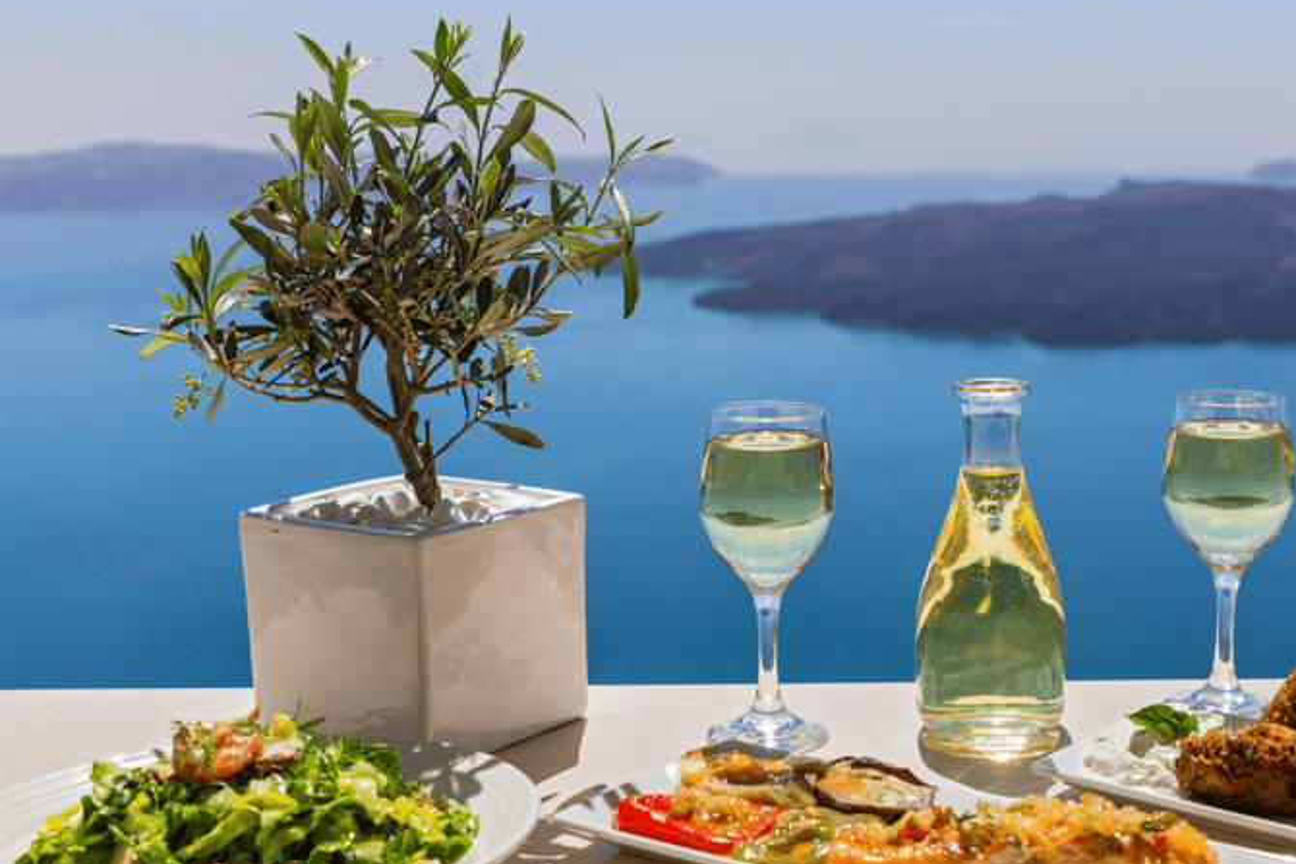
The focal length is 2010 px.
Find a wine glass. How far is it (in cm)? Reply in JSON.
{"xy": [766, 538], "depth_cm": 105.0}
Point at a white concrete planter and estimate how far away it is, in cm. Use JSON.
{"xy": [420, 621], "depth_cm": 104.7}
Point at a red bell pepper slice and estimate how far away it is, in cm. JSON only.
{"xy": [693, 830], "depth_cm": 93.1}
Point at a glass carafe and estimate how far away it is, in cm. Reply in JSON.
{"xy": [989, 598], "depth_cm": 106.7}
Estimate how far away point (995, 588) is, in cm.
106.8
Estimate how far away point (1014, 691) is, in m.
1.074
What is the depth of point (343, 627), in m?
1.060
